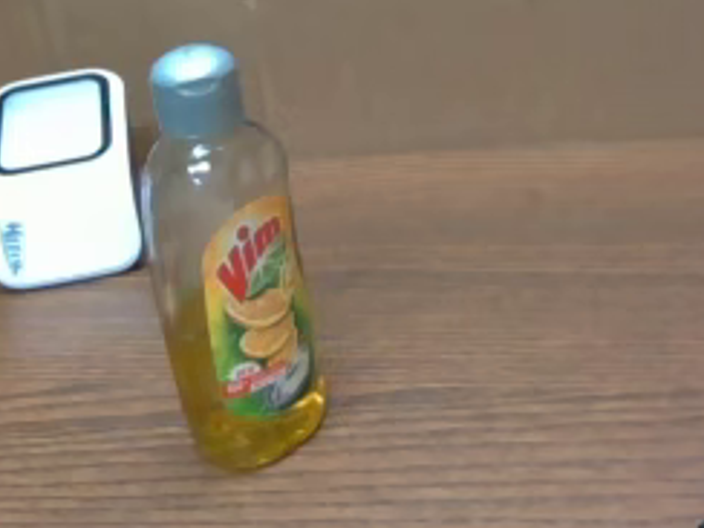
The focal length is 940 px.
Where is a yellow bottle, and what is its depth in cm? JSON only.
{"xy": [214, 177], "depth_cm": 33.0}
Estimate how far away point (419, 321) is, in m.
0.44
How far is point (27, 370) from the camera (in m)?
0.46
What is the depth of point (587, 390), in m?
0.38
